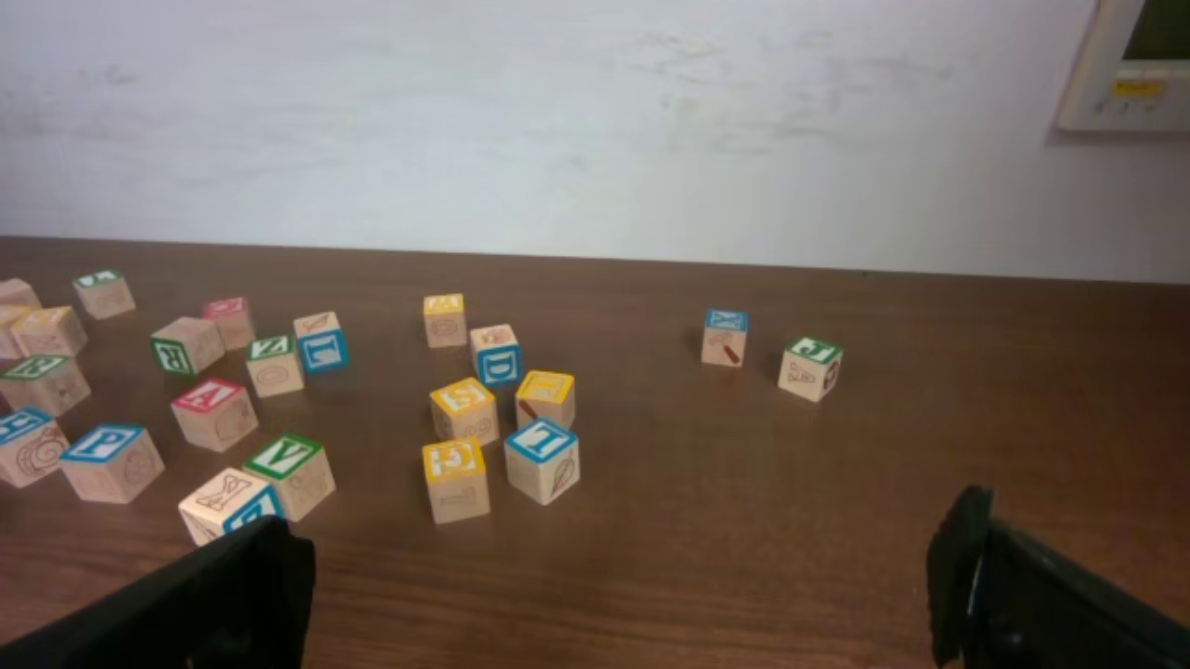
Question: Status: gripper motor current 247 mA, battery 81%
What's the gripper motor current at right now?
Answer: The gripper motor current is 247 mA.

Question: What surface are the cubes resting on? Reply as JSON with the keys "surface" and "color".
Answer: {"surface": "wood-look tabletop", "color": "dark brown"}

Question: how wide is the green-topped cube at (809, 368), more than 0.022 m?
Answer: Yep.

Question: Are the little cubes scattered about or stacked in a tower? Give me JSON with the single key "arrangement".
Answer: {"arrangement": "scattered"}

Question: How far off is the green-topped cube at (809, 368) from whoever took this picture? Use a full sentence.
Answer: The distance between the lens and the green-topped cube at (809, 368) is 0.413 m.

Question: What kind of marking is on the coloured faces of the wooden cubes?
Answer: Letters of the alphabet

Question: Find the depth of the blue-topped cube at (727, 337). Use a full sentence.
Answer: Relative to the camera, the blue-topped cube at (727, 337) sits at a depth of 0.453 m.

